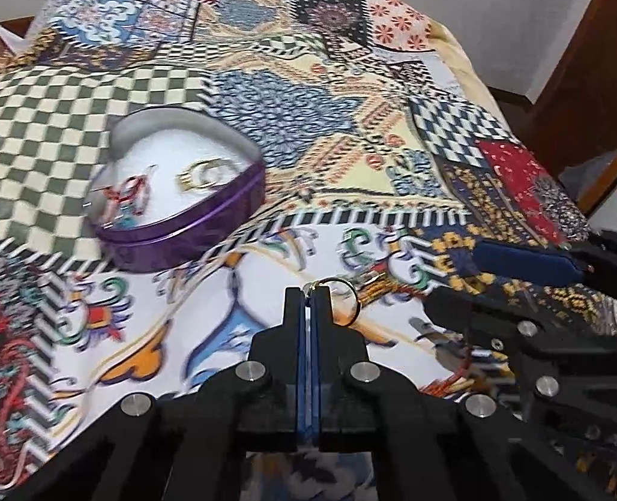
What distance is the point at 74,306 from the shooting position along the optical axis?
0.158 metres

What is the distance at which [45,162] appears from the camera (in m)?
0.195

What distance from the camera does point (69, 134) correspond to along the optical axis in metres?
0.211

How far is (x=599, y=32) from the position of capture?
1207mm

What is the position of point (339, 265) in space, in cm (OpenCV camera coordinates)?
(1.5, 0.7, 17.6)

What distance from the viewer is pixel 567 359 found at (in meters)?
0.086

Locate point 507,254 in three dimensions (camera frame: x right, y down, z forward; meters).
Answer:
(0.097, 0.004, 0.162)

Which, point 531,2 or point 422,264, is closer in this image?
point 422,264

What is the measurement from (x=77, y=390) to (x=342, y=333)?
0.120 meters

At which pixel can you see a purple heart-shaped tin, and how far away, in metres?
(183,233), 0.170 metres

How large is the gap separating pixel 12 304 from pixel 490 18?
2.010 meters

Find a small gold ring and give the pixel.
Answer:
(343, 294)

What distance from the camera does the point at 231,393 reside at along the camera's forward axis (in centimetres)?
7.5

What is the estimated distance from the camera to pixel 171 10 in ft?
1.421

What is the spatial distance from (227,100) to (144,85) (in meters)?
0.070

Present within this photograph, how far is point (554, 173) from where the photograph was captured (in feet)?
5.174

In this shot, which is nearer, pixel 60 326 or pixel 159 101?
pixel 60 326

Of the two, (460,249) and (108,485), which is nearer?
(108,485)

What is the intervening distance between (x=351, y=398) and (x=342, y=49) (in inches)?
18.15
